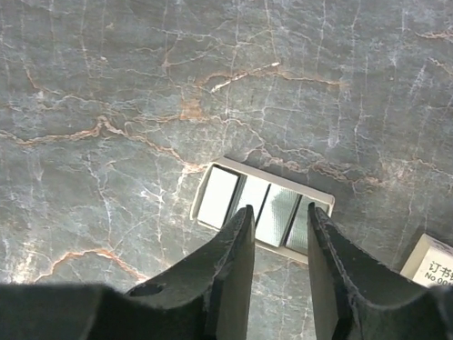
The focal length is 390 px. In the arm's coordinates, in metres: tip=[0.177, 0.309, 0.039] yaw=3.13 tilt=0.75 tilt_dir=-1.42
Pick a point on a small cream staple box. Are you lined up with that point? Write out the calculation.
Small cream staple box: at (437, 265)
Where the gripper would land if lowered straight down: (289, 201)
Offset right in the picture ≈ 0.062 m
Offset up in the picture ≈ -0.023 m
Picture right, in the arm's axes = (cos(yaw), sin(yaw)) = (cos(3.13), sin(3.13)) = (-1.000, 0.012)
Picture up, in the arm's axes = (-sin(yaw), cos(yaw)) = (-0.012, -1.000)
Move = offset right × picture right + offset up × picture up = 0.062 × (-1.000, 0.012) + (-0.023) × (-0.012, -1.000) = (-0.062, 0.024) m
New position = tip + move = (0.177, 0.309) + (-0.062, 0.024) = (0.115, 0.333) m
Length of the move = √((-0.062)² + 0.024²) = 0.066 m
Lined up (within 0.02 m)? 0.066 ≥ 0.02, so no
